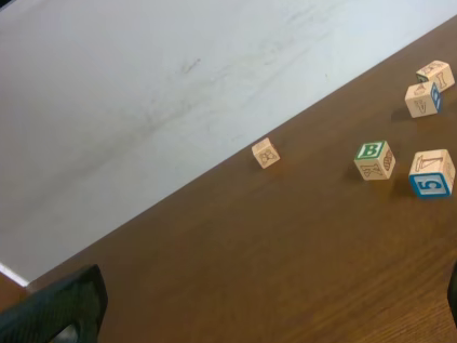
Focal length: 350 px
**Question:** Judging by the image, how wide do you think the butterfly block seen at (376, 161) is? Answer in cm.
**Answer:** Around 4cm

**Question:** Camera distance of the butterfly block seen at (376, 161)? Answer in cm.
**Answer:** Around 36cm

